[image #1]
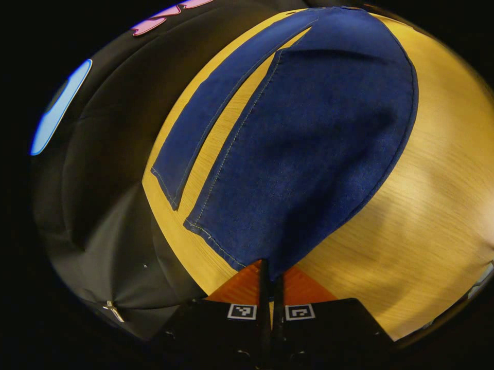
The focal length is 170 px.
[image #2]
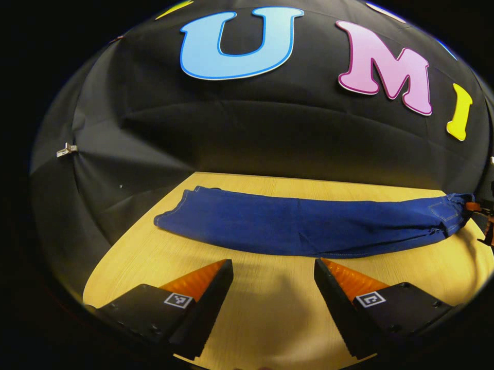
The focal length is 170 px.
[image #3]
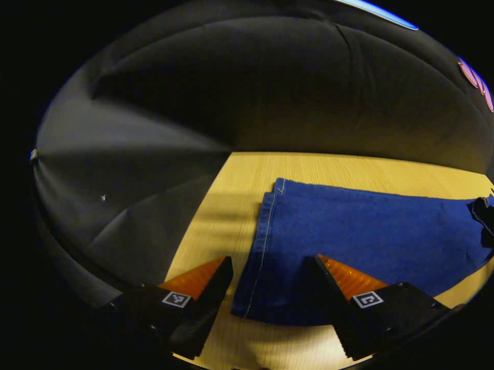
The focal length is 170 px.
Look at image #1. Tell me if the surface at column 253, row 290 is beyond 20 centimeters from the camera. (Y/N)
N
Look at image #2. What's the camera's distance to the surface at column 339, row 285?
7.9 centimeters
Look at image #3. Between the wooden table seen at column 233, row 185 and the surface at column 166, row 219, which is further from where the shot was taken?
the surface at column 166, row 219
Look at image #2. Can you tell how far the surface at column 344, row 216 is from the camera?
30.5 centimeters
